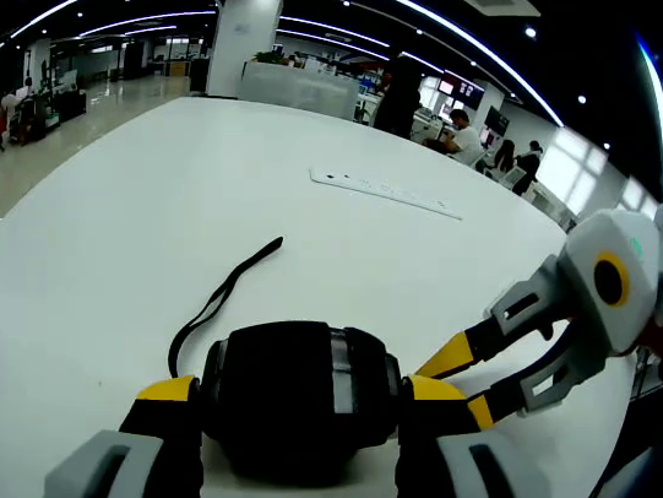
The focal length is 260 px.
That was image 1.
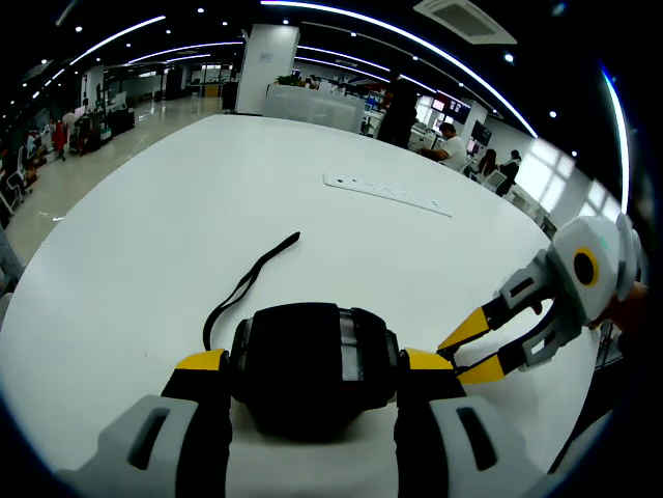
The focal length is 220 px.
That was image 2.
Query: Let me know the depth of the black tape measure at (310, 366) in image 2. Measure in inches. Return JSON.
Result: {"result_in": 2.9}
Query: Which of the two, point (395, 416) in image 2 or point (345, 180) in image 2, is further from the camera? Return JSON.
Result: {"result": "point (345, 180) in image 2"}
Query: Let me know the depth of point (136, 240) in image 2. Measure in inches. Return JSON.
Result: {"result_in": 7.1}
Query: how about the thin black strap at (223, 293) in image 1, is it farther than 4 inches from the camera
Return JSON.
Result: {"result": true}
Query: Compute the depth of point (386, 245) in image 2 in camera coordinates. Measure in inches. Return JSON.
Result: {"result_in": 10.9}
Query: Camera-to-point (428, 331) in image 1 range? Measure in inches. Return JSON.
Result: {"result_in": 8.4}
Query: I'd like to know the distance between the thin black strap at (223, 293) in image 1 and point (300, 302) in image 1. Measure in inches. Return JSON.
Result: {"result_in": 2.4}
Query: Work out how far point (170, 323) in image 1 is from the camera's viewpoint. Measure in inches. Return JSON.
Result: {"result_in": 5.8}
